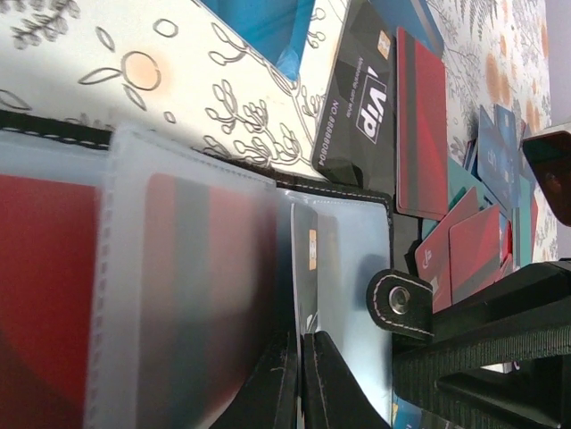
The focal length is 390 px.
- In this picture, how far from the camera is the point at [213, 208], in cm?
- 9.7 centimeters
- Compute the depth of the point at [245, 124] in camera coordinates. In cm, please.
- 11.2 centimeters
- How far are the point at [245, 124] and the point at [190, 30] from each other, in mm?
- 28 millimeters
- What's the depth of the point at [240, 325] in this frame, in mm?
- 101 millimeters
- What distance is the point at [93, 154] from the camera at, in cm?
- 7.9 centimeters
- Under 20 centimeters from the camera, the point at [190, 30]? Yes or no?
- Yes
